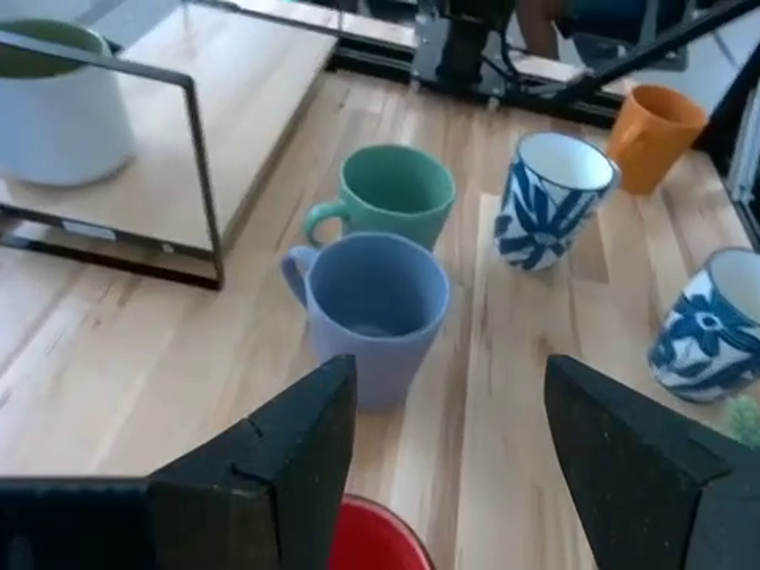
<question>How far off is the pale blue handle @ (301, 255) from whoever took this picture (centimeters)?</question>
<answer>33.7</answer>
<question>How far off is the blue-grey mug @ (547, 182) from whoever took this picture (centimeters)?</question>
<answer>40.5</answer>
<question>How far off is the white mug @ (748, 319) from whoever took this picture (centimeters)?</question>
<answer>33.3</answer>
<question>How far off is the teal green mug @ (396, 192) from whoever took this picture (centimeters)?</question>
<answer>42.3</answer>
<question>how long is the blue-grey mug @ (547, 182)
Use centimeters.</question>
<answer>12.2</answer>
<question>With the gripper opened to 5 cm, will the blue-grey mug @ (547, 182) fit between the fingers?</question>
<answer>No</answer>
